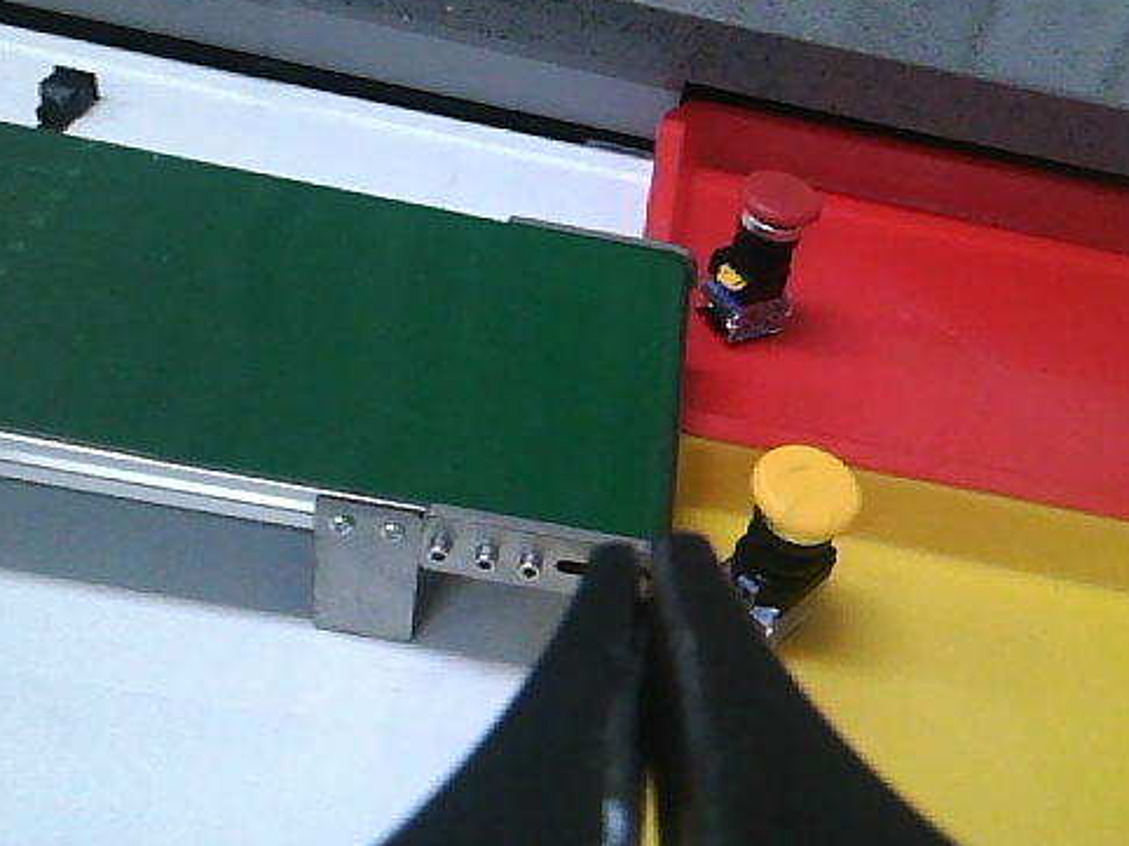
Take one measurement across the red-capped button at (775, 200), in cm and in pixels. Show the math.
Physical size ≈ 3.4 cm
Edges: (746, 200), (820, 200)
Size in the image = 820 - 746 = 74 px
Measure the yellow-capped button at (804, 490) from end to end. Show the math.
Physical size ≈ 3.6 cm
Edges: (778, 448), (833, 535)
Size in the image = √((833 - 778)² + (535 - 448)²) = 103 px
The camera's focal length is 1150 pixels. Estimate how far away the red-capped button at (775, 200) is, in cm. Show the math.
Depth = focal length · physical size / size in the image = 1150 · 3.4 / 74 = 52.8 cm
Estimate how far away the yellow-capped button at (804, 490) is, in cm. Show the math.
Depth = focal length · physical size / size in the image = 1150 · 3.6 / 103 = 40.2 cm
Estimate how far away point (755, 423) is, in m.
0.464
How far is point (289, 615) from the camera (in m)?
0.396
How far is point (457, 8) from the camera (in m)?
0.592
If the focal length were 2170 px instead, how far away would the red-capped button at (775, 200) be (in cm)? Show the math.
Depth = focal length · physical size / size in the image = 2170 · 3.4 / 74 = 99.7 cm
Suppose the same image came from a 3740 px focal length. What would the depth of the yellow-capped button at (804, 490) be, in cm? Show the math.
Depth = focal length · physical size / size in the image = 3740 · 3.6 / 103 = 130.7 cm
